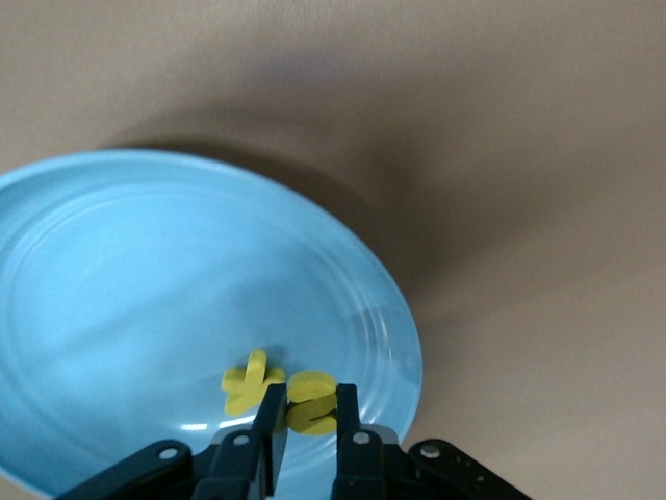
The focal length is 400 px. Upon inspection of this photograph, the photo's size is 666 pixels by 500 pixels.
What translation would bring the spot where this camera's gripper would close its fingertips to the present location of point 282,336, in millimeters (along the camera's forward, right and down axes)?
(11, -13, -27)

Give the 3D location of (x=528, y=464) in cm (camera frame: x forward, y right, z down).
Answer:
(23.2, 11.1, 12.1)

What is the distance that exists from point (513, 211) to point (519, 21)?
0.067m

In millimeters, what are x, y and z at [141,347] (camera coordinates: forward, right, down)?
(175, -85, 40)

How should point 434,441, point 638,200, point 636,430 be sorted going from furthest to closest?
point 636,430 → point 638,200 → point 434,441

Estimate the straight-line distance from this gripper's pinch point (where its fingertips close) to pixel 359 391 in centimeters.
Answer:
2.8

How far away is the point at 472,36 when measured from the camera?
0.131 m

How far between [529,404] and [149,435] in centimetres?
19.4

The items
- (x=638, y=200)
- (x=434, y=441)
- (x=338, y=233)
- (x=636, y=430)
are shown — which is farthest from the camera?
(x=636, y=430)

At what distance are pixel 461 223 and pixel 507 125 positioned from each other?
1.56 inches

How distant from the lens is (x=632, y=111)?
144mm

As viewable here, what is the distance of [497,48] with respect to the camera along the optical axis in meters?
0.133

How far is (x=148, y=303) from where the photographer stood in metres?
0.165

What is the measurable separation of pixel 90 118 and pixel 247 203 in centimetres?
6.1

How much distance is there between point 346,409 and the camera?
5.43 inches

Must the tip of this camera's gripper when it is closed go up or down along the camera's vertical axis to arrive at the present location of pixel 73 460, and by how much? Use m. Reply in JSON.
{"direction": "down", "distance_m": 0.037}

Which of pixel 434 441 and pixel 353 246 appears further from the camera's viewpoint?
pixel 353 246

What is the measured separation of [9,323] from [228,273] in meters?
0.093

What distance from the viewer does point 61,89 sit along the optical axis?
0.435 ft

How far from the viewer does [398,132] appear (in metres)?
0.144

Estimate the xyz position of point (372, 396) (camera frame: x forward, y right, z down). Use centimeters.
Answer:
(18.2, 1.6, 6.4)

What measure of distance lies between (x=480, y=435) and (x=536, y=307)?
85mm

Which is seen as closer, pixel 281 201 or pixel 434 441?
pixel 434 441

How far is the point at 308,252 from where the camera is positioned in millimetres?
153

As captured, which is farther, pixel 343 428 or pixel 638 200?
pixel 638 200

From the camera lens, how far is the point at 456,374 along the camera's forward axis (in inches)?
7.79

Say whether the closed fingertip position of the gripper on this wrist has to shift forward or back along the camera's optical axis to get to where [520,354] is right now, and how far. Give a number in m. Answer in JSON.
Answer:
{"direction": "forward", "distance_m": 0.030}
